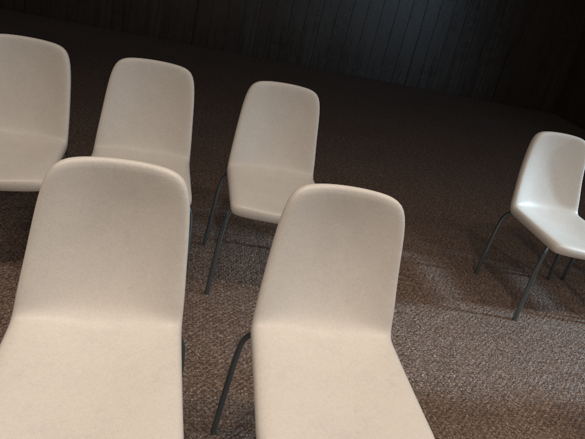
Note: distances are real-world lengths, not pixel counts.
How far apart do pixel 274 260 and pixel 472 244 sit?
2.33 meters

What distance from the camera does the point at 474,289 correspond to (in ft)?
10.1

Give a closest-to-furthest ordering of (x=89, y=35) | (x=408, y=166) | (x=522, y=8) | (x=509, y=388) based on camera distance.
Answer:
(x=509, y=388) → (x=408, y=166) → (x=89, y=35) → (x=522, y=8)

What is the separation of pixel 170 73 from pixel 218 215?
975 millimetres

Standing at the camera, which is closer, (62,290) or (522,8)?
(62,290)

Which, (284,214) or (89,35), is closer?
(284,214)

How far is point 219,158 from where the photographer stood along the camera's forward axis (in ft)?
12.9

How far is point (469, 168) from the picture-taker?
16.4ft

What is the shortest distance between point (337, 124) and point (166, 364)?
421 centimetres

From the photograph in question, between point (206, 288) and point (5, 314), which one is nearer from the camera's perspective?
point (5, 314)

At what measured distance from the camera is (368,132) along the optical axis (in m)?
5.34

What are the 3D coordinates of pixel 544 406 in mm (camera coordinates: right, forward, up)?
(1037, 2360, -761)

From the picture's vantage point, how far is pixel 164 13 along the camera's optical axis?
701 centimetres

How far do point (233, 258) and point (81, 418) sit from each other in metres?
1.56

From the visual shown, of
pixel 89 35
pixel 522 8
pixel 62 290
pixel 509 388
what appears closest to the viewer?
pixel 62 290

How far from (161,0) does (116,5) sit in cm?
58

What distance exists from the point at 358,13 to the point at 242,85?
2.54m

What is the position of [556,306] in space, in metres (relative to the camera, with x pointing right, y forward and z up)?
(1.47, 3.11, -0.48)

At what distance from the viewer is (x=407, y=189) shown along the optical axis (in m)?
4.19

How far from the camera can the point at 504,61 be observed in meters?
8.07

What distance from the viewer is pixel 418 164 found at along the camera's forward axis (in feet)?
15.7

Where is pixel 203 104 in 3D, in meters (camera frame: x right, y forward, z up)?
(-0.83, 4.99, 1.07)

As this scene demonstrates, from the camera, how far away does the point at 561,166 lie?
3052 millimetres
